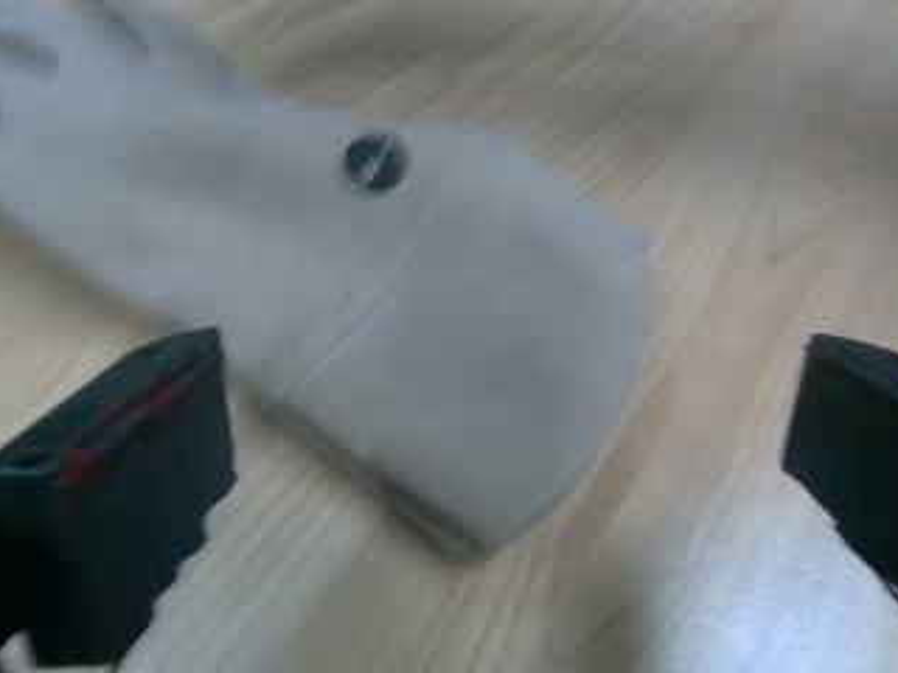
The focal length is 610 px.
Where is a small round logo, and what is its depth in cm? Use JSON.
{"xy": [374, 155], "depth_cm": 14.4}
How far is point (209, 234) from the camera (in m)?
0.148
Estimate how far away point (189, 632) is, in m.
0.114
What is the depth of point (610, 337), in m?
0.136
